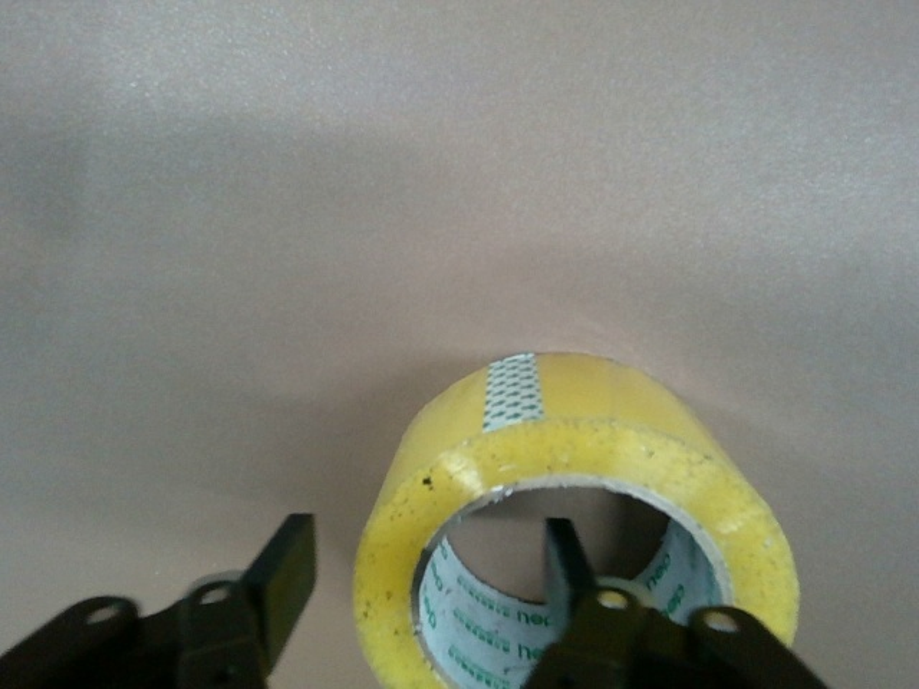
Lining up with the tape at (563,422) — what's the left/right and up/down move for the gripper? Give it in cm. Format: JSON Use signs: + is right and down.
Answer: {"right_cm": 3.2, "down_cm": -5.0}
